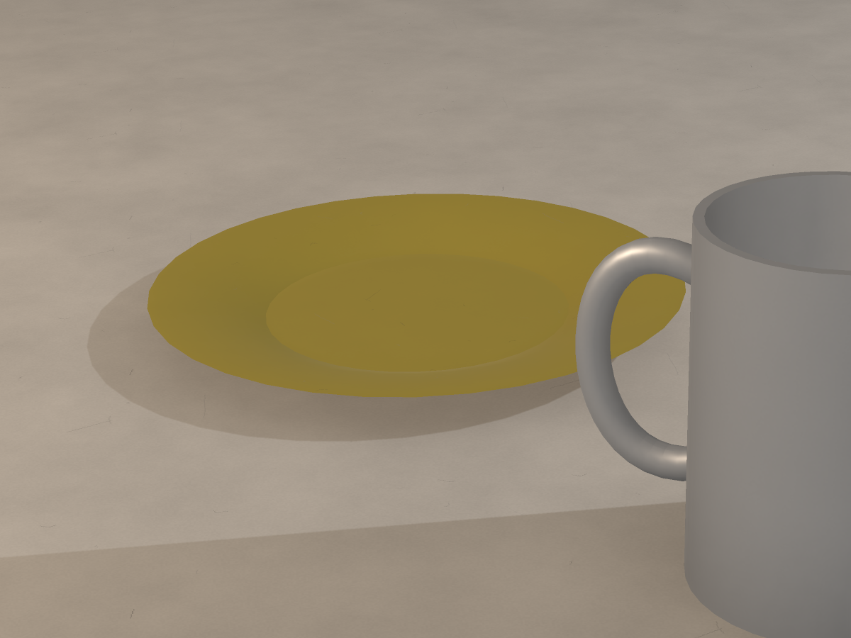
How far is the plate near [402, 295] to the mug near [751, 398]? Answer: About 0.254 meters, straight-line.
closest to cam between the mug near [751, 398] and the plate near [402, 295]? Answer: It looks like the mug is nearer.
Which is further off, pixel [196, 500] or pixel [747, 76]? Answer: Pixel [747, 76].
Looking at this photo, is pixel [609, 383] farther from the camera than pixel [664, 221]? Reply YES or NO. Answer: NO
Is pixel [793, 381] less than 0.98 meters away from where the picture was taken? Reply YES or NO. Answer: YES
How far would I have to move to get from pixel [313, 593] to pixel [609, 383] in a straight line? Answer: Best guess: 0.101 meters.
